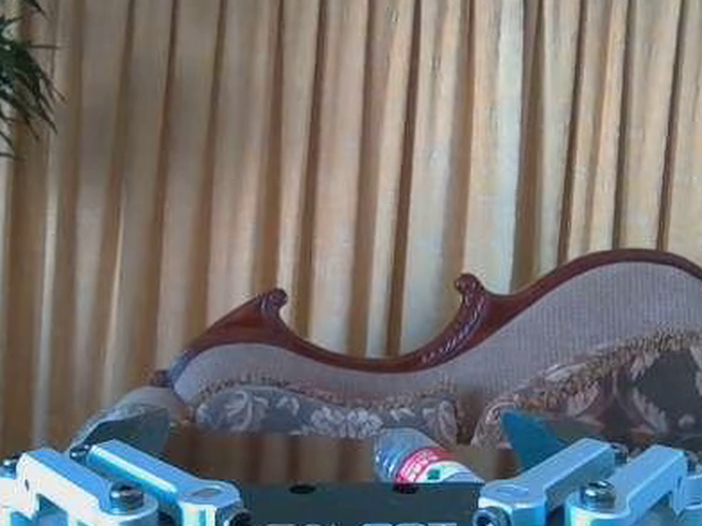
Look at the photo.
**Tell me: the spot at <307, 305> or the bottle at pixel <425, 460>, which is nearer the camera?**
bottle at pixel <425, 460>

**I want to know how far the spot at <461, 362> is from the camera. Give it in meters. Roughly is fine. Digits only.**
2.1

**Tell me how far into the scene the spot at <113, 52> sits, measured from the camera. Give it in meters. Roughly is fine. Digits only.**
2.5

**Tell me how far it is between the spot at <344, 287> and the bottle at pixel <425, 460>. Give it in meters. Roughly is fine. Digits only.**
2.0

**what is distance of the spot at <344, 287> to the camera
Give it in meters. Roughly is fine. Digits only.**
2.6

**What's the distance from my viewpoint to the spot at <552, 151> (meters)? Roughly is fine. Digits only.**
2.7

